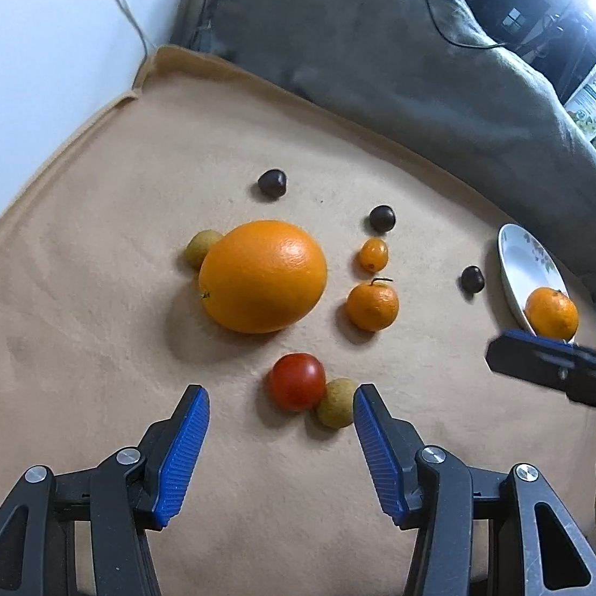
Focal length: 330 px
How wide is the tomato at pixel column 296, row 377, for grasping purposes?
32 millimeters.
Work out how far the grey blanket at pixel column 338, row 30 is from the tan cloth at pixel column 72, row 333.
352 millimeters.
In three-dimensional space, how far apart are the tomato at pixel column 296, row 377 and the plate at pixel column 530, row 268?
384 millimeters.
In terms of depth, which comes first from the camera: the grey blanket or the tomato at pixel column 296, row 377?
The tomato.
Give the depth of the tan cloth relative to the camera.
155 millimeters.
